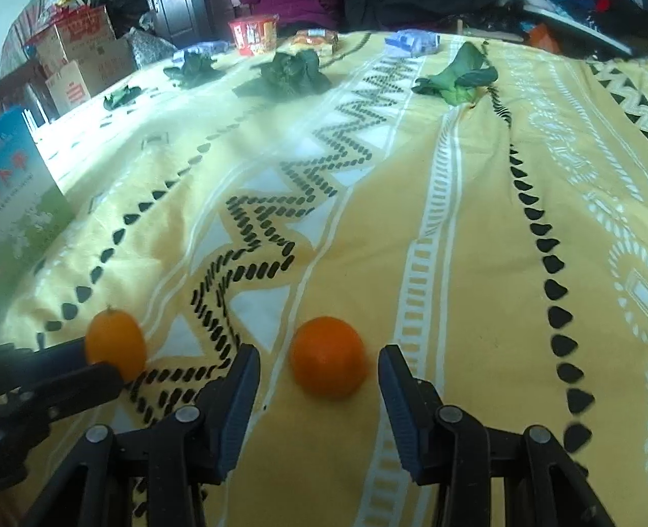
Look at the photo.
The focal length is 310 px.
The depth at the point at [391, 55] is 0.56 m.
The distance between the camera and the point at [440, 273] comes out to 0.17 m.
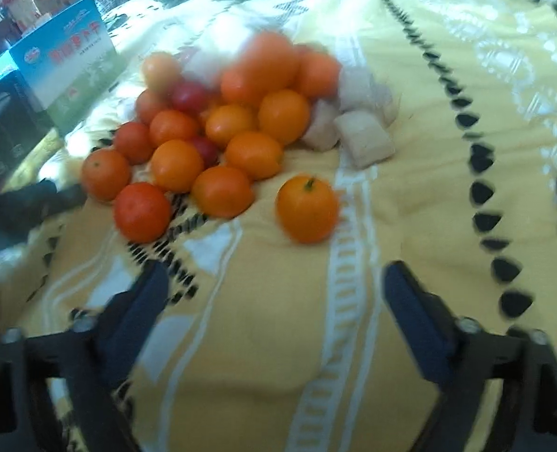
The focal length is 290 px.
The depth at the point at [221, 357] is 0.11 m.
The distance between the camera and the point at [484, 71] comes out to 0.19 m.
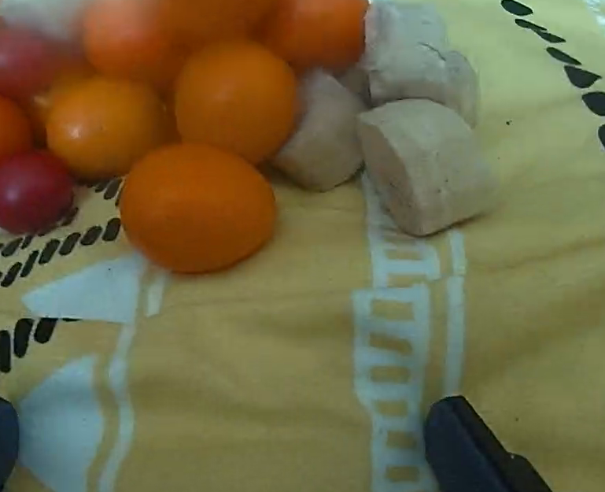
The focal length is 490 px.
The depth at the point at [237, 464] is 0.09 m.
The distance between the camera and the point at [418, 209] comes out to 0.12 m.
